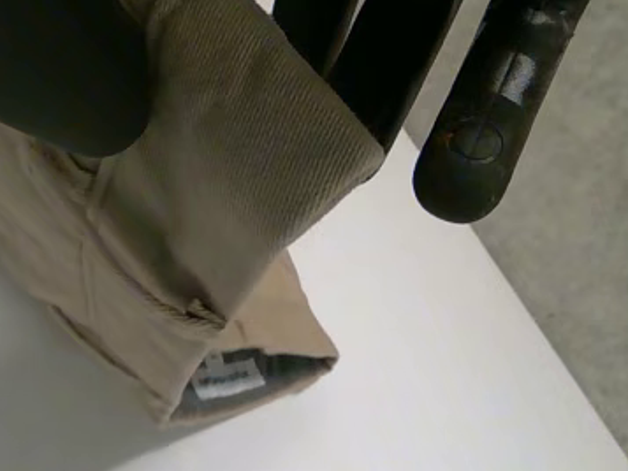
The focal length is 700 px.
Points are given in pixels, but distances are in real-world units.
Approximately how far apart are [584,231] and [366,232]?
0.277 meters

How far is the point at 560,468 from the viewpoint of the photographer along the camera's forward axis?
2.104 ft

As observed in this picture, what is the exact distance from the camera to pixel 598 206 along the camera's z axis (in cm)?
74.1

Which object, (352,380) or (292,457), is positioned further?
(352,380)

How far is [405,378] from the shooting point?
527mm

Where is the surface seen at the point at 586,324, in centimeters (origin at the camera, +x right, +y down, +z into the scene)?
(28.8, 9.4, 77.2)

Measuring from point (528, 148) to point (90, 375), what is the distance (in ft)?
1.883

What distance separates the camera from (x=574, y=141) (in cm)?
73.8

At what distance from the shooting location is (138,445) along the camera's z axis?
0.321m

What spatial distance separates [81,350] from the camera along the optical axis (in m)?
0.325

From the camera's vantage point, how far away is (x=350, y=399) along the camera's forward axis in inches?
18.18

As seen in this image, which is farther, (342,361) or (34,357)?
(342,361)

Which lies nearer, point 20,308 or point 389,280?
point 20,308

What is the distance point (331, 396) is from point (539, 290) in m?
0.415

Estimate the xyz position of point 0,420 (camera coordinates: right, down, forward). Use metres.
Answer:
(-0.129, 0.077, 0.277)

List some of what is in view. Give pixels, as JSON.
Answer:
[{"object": "folded waistband", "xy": [220, 137]}]

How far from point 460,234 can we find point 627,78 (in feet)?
0.736

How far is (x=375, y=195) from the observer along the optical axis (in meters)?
0.662
